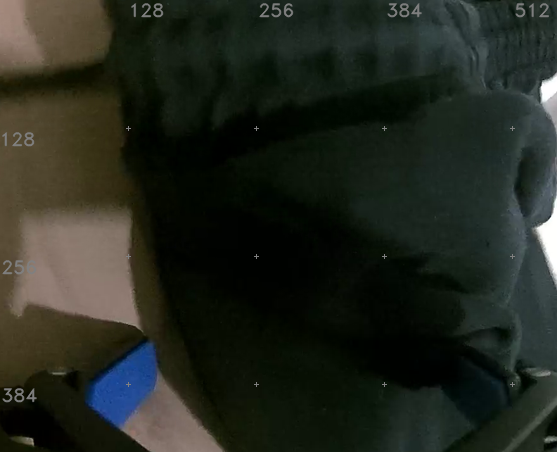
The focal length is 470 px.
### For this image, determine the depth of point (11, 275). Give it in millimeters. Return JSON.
{"estimate_mm": 125}

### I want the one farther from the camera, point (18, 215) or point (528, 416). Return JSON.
{"estimate": "point (18, 215)"}

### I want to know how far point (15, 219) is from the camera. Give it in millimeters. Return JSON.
{"estimate_mm": 130}

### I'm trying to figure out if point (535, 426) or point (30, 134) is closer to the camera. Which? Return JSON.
{"estimate": "point (535, 426)"}

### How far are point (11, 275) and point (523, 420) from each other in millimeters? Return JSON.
{"estimate_mm": 137}

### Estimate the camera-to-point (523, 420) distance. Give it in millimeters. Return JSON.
{"estimate_mm": 72}

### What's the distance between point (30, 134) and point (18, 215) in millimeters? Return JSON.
{"estimate_mm": 27}

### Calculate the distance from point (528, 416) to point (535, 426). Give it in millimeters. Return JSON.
{"estimate_mm": 3}

